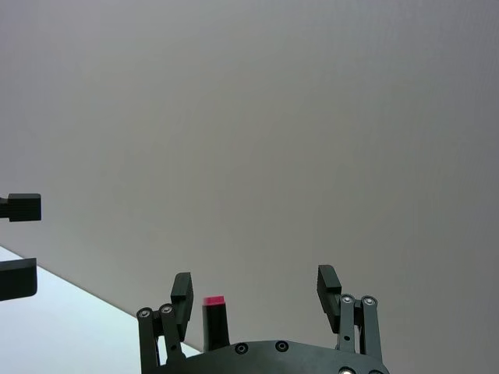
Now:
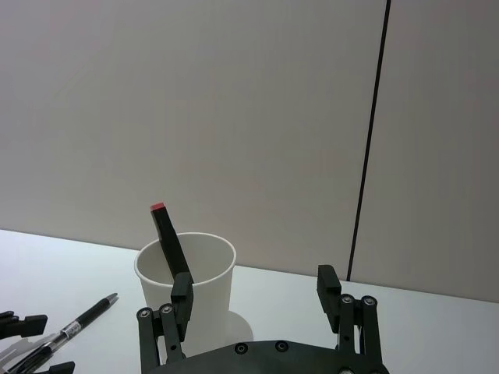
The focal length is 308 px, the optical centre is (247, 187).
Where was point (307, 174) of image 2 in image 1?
[433, 299]
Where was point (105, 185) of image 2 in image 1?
[157, 242]
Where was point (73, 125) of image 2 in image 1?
[144, 168]
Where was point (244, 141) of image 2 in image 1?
[346, 230]
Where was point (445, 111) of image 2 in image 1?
out of view
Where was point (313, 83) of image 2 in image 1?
[468, 172]
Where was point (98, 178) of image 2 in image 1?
[152, 233]
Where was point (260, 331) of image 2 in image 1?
out of view
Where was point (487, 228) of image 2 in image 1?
out of view
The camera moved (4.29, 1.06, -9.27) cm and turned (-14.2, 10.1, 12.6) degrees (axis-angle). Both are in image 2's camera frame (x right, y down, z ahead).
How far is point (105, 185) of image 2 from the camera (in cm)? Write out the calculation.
In image 1: (157, 242)
Lens distortion: small
Without the rotation = (157, 242) rotated by (14.2, -10.1, -12.6) degrees = (104, 192)
Parallax in y = 192 − 185 = 7 px, too small to triangulate
Depth ≈ 46.3 cm
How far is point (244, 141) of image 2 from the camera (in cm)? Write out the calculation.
In image 1: (346, 230)
Lens distortion: small
Without the rotation = (346, 230) rotated by (14.2, -10.1, -12.6) degrees = (288, 137)
Parallax in x = 288 − 244 = 44 px
Pixels from centre = 288 − 247 = 41 px
Depth = (focal length × move right − pixels from centre × move ahead) / parallax = (308 × 4.29 − 41 × (-9.27)) / 44 = (1321.32 − (-380.07)) / 44 = 1701.39 / 44 = 38.7 cm
